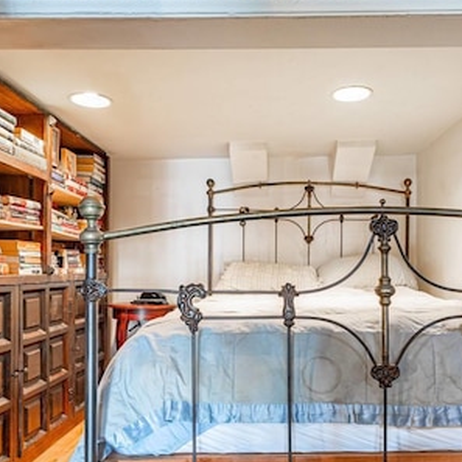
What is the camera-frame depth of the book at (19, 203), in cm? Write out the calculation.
Opposite edges: (2, 199), (41, 206)
Actual size parallel to the image plane: about 21.0 cm
Apparent size = sqrt((41 - 2)^2 + (206 - 199)^2) = 40 px
Focal length: about 450 px
Distance from the camera = focal length * actual size / apparent size = 450 * 21.0 / 40 = 236.2 cm
